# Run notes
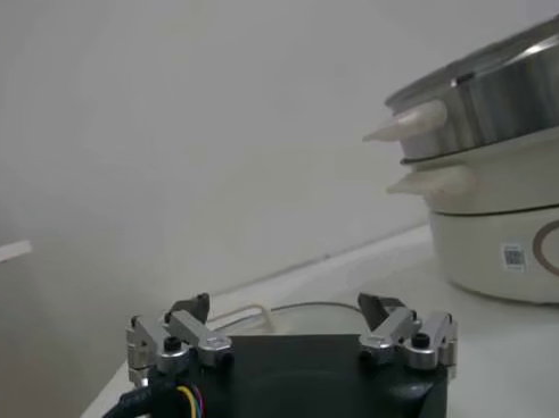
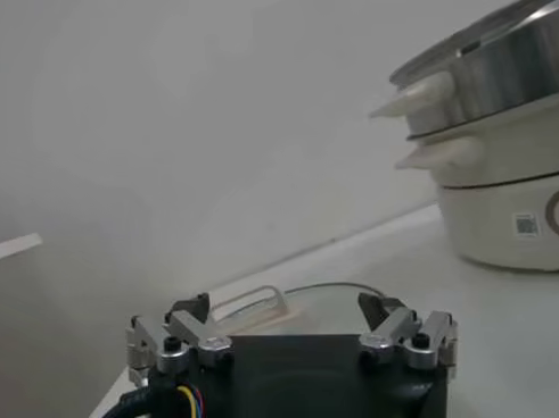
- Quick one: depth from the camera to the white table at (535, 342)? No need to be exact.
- 261 mm
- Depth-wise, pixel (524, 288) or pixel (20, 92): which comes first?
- pixel (524, 288)
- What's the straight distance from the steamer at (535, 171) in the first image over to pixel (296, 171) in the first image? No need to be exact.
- 462 mm
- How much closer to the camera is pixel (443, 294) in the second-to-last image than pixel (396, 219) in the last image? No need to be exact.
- 295 mm
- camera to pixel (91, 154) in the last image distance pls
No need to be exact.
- 705 mm
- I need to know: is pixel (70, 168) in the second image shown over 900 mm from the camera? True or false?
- false
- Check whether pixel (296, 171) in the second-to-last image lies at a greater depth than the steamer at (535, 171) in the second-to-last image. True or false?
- true
